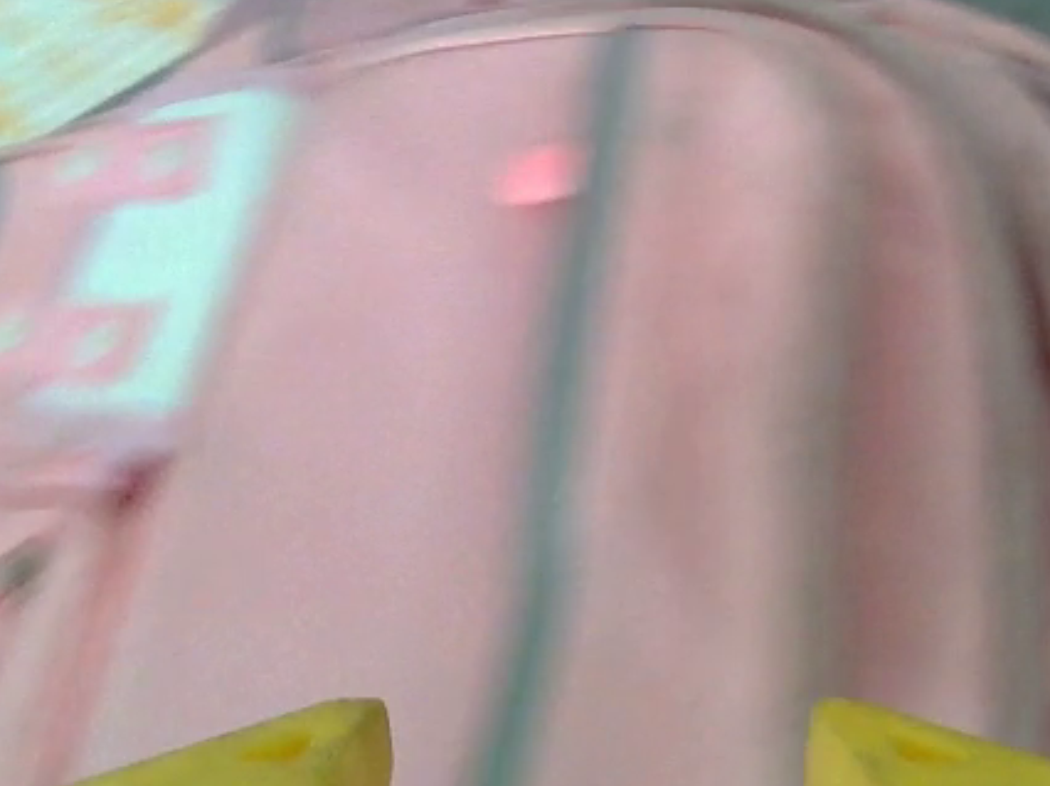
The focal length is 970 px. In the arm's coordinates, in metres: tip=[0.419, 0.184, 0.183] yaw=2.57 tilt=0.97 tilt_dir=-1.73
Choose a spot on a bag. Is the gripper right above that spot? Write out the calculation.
Bag: at (785, 368)
Where the gripper would land: (813, 761)
Error right in the image ≈ 0.001 m
Error up in the image ≈ 0.064 m
Image right, in the arm's axes = (cos(yaw), sin(yaw)) = (cos(2.57), sin(2.57)) = (-0.841, 0.541)
Image up, in the arm's axes = (-sin(yaw), cos(yaw)) = (-0.541, -0.841)
Move = error right × image right + error up × image up = 0.001 × (-0.841, 0.541) + 0.064 × (-0.541, -0.841) = (-0.035, -0.053) m
Goal = tip + move = (0.419, 0.184) + (-0.035, -0.053) = (0.384, 0.131) m
Length of the move = √((-0.035)² + (-0.053)²) = 0.064 m
Lined up (within 0.02 m)? 0.064 ≥ 0.02, so no
